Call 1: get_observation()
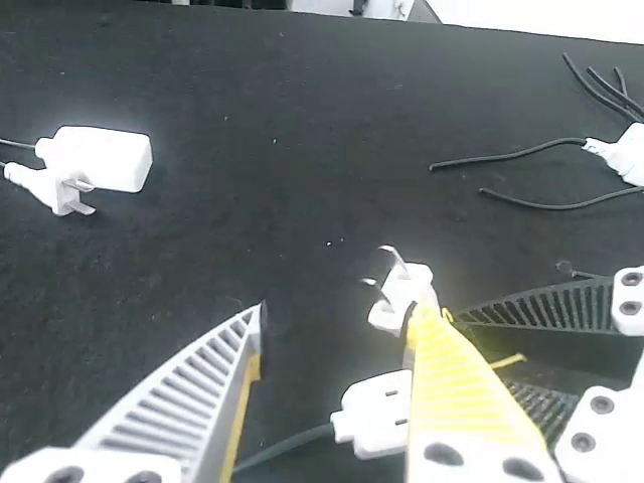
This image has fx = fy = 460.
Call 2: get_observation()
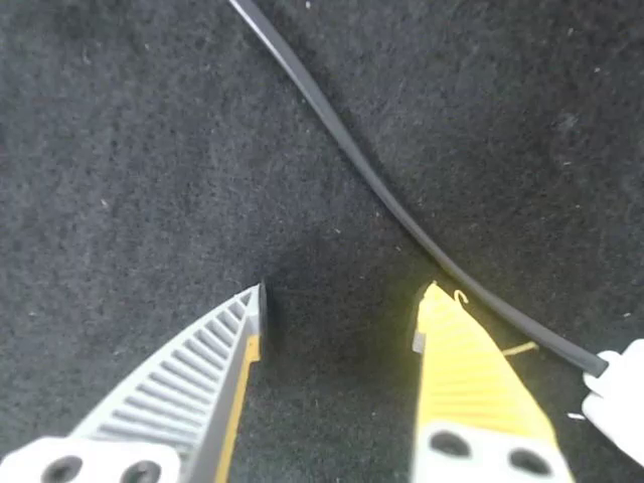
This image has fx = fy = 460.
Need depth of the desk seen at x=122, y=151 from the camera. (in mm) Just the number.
106

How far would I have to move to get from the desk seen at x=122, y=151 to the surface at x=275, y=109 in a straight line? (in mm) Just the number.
37

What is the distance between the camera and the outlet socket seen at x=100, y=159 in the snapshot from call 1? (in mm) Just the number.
243

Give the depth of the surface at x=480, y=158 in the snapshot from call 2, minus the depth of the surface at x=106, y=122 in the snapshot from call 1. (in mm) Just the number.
-180

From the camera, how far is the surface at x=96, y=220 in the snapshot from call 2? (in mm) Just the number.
109

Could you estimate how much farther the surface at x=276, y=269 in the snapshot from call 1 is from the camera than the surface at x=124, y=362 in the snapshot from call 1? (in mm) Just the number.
44

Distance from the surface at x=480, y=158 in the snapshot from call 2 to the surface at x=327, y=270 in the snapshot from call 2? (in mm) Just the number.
46

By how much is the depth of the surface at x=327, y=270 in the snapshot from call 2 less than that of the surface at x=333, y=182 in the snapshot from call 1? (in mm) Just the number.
180

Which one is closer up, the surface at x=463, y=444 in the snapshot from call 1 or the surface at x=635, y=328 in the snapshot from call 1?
surface at x=463, y=444 in the snapshot from call 1

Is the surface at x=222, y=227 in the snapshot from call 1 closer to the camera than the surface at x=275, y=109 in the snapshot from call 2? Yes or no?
no

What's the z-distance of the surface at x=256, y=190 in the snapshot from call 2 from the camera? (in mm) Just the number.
109

